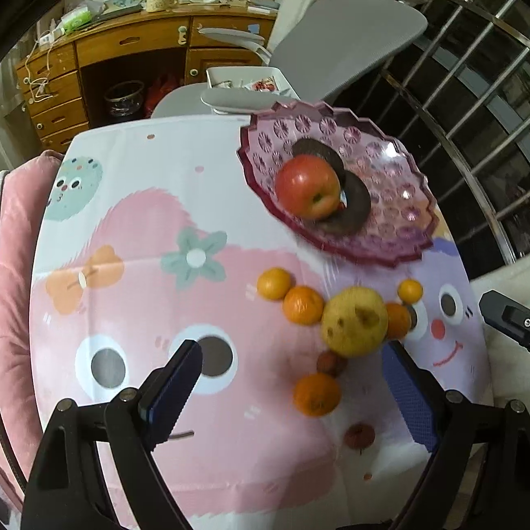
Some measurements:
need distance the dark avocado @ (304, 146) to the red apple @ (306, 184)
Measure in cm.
11.2
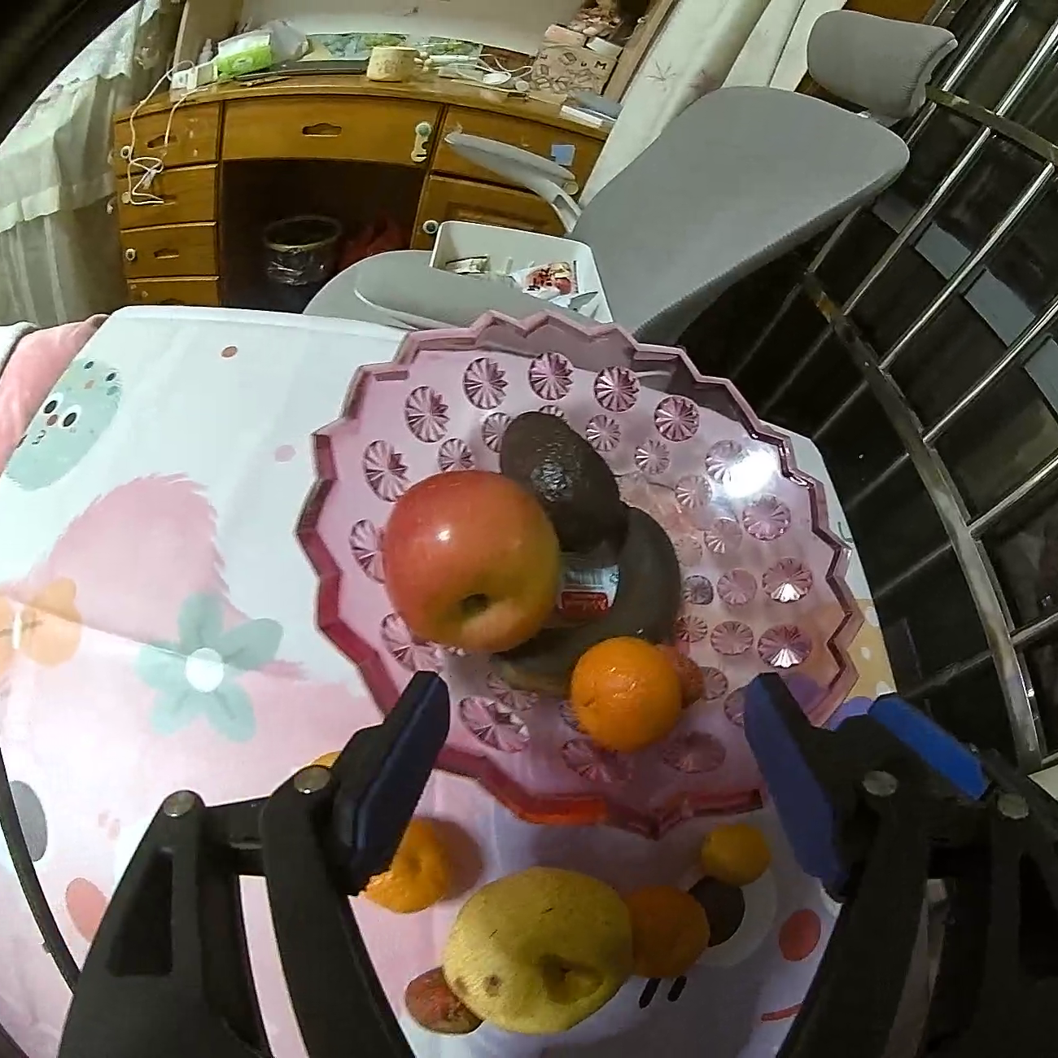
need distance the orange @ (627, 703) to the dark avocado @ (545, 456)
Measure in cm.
12.3
